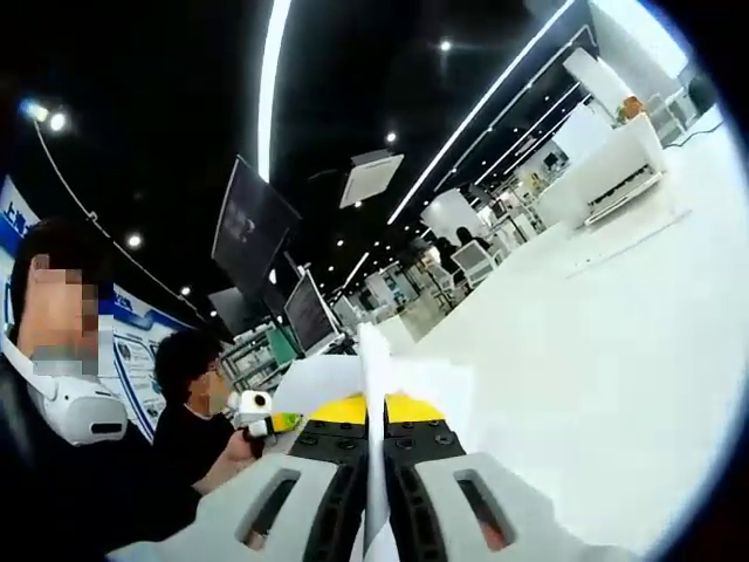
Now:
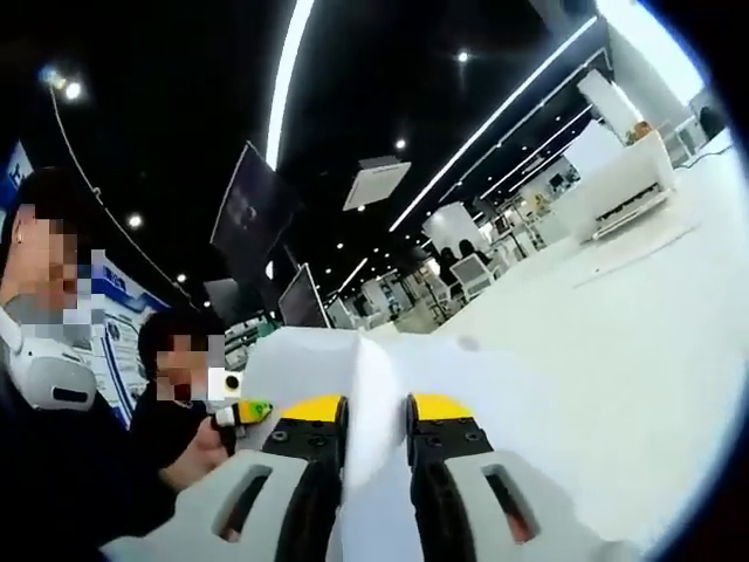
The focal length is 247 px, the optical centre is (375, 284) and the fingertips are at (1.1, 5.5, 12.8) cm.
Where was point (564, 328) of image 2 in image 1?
[556, 322]
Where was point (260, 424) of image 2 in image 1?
[291, 431]
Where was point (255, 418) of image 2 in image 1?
[288, 427]
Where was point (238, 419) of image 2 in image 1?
[271, 429]
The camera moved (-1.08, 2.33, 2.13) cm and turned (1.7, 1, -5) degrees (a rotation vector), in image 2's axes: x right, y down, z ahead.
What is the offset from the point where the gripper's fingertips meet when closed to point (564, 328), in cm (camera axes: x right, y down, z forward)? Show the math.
Match in image 1: (556, 322)
Lens distortion: too large to triangulate
Estimated depth ≈ 24.1 cm
Right of the camera ≈ 23.9 cm
Down from the camera ≈ 5.6 cm
Offset = (right, down, depth) − fingertips = (23.9, 5.6, 24.1) − (1.1, 5.5, 12.8) = (22.8, 0.1, 11.3) cm
Between the fingers? no
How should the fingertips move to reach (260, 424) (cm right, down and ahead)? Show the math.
Match in image 1: (291, 431)
Lens distortion: too large to triangulate
Estimated depth ≈ 22.6 cm
Right of the camera ≈ -13.1 cm
Down from the camera ≈ 16.0 cm
Offset = (right, down, depth) − fingertips = (-13.1, 16.0, 22.6) − (1.1, 5.5, 12.8) = (-14.2, 10.5, 9.8) cm
Between the fingers? no
